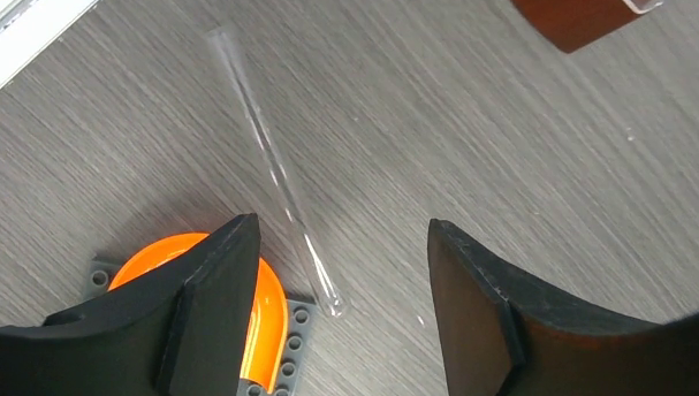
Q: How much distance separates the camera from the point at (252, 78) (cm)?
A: Somewhere near 28.1 cm.
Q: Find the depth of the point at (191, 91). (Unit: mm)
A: Estimated at 277 mm.
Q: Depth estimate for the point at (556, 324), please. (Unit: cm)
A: Roughly 7.2 cm.
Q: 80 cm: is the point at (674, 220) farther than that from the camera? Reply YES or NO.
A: NO
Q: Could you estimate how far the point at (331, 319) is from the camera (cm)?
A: 30.6 cm from the camera.
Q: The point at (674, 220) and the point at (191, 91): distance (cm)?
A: Best guess: 32.8 cm.
